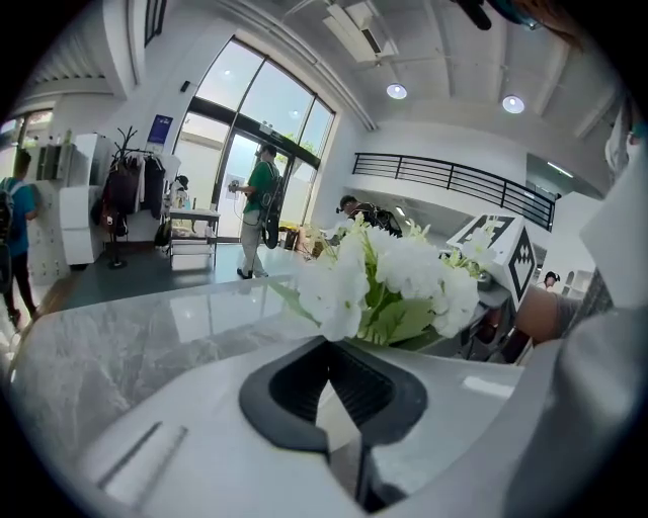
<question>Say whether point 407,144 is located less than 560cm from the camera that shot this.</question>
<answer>Yes.</answer>
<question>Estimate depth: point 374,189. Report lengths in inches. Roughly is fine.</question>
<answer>168in.</answer>
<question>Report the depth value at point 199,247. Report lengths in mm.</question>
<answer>2097mm.</answer>
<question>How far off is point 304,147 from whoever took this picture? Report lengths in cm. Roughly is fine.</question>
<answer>345cm.</answer>
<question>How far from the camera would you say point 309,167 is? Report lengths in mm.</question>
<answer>3837mm.</answer>
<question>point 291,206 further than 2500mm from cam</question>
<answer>Yes.</answer>
